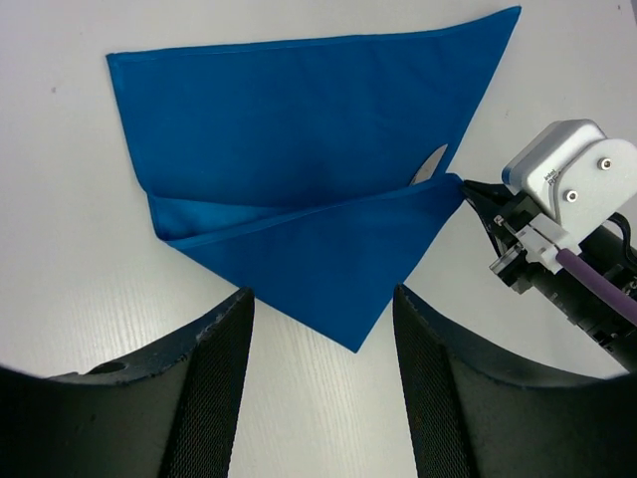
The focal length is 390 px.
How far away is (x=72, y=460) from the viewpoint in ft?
0.164

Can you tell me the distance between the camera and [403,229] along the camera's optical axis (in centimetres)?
41.0

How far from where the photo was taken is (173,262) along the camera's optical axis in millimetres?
352

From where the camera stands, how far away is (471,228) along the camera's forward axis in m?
0.457

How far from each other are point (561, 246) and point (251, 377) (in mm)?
289

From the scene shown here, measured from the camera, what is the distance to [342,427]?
392mm

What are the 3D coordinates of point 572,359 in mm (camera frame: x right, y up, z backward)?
(317, -152, -492)

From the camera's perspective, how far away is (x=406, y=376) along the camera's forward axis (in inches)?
4.78

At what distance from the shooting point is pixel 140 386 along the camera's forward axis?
60mm

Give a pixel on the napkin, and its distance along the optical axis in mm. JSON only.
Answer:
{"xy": [299, 149], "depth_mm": 394}

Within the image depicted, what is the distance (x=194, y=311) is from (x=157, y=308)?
3.2cm

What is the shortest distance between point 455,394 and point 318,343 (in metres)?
0.324

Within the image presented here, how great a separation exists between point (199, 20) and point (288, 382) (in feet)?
1.188

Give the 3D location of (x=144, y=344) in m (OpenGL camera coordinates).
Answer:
(-0.157, -0.091, -0.340)

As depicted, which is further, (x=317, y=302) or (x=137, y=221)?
(x=317, y=302)

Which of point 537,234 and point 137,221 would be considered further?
point 137,221

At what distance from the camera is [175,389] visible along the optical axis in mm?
74

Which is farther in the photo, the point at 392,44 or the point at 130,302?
the point at 392,44
